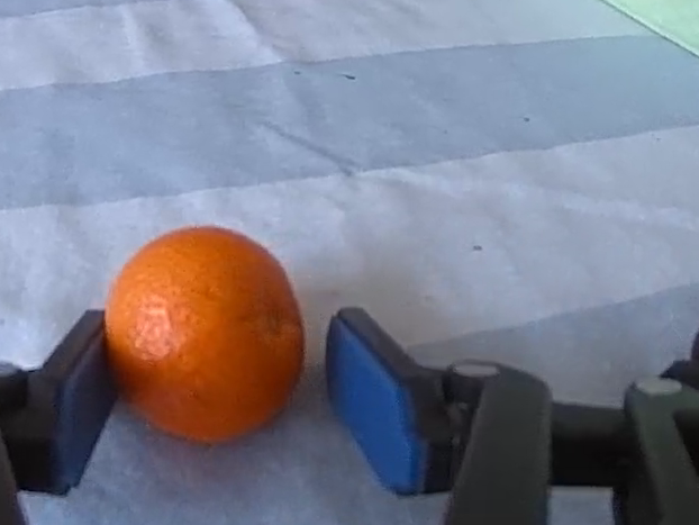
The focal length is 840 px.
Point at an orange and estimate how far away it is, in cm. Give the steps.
Location: (205, 320)
Endpoints: (176, 230), (232, 439)
Span in pixels = sqrt((232 - 176)^2 + (439 - 230)^2) = 216 px
Physical span ≈ 3.7 cm
Distance from the camera = focal length * physical span / span in pixels = 840 * 3.7 / 216 = 14.4 cm
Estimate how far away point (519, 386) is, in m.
0.10
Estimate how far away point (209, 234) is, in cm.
14.5
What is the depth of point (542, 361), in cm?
16.4
